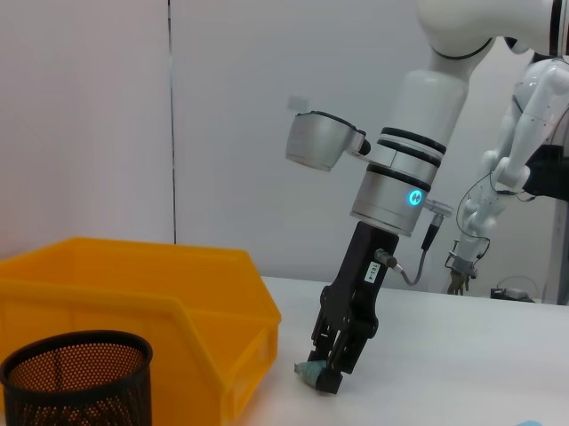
Can you tell how far point (x=134, y=239) is from the camera in meters? Number only.
0.751
I want to know how far point (x=99, y=134) is from the camera. [meters] Number only.
0.651
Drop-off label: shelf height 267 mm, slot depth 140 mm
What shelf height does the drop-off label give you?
267 mm
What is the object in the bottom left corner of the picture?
It is a round black mesh container.
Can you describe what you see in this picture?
A white robot arm with a black gripper reaches down to a small bluish-grey item on a white table, beside an orange-yellow bin and a black mesh cup, with another robot arm in the background.
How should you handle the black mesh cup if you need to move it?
Grip it gently by the rim or side and keep it upright so that anything inside stays in and the mesh isn't bent.
